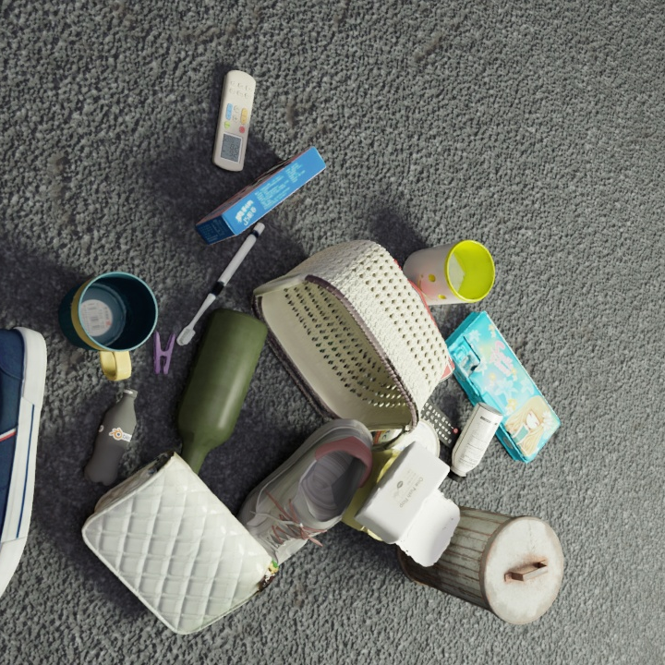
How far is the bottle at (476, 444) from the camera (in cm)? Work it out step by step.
Opposite edges: (491, 407), (455, 474)
Actual span ≈ 10.9 cm
Span in the image = √((491 - 455)² + (474 - 407)²) = 76 px
Focal length ≈ 850 px
Distance = focal length · actual span / span in the image = 850 · 10.9 / 76 = 121.9 cm
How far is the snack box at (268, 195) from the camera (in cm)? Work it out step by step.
Opposite edges: (203, 239), (320, 154)
Actual span ≈ 17.4 cm
Span in the image = √((320 - 203)² + (239 - 154)²) = 145 px
Distance = focal length · actual span / span in the image = 850 · 17.4 / 145 = 102.0 cm
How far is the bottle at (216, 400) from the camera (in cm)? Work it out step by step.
Opposite edges: (248, 313), (193, 471)
Actual span ≈ 19.6 cm
Span in the image = √((248 - 193)² + (471 - 313)²) = 167 px
Distance = focal length · actual span / span in the image = 850 · 19.6 / 167 = 99.8 cm
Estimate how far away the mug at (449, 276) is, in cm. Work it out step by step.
Opposite edges: (403, 272), (495, 272)
Actual span ≈ 12.6 cm
Span in the image = 495 - 403 = 92 px
Distance = focal length · actual span / span in the image = 850 · 12.6 / 92 = 116.4 cm
